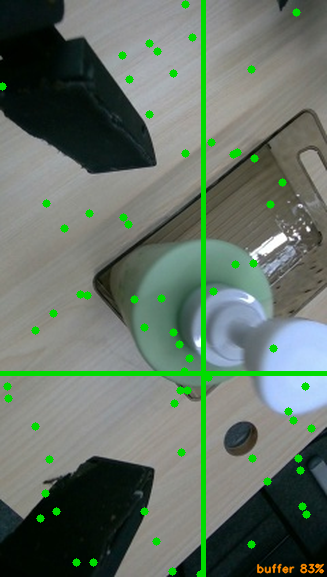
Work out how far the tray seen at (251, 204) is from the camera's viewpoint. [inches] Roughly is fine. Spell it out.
Fourteen inches
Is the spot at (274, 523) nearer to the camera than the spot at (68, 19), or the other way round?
The spot at (68, 19)
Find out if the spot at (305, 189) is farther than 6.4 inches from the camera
Yes
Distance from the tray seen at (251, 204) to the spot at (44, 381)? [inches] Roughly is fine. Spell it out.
Twelve inches
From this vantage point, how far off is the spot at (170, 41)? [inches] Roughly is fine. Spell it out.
Twelve inches
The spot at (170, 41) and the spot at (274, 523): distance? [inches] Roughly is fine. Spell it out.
Sixty-one inches
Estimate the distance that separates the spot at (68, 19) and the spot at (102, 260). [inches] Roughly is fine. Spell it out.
Nine inches
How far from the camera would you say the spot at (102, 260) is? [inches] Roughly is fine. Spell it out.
Thirteen inches
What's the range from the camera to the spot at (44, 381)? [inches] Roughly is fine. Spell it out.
Thirteen inches
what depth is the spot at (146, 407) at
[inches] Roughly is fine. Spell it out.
Fourteen inches
